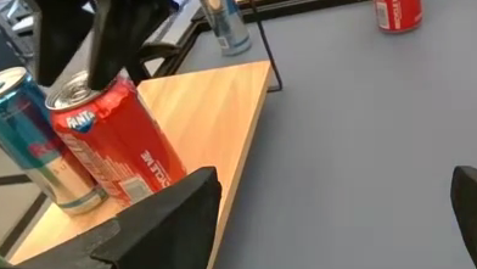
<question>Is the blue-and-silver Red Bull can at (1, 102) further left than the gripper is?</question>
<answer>Yes</answer>
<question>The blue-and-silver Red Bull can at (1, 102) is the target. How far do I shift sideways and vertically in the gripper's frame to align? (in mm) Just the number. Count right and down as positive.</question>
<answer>-237, 35</answer>
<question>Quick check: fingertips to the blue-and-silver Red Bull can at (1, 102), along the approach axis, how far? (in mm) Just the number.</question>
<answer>185</answer>
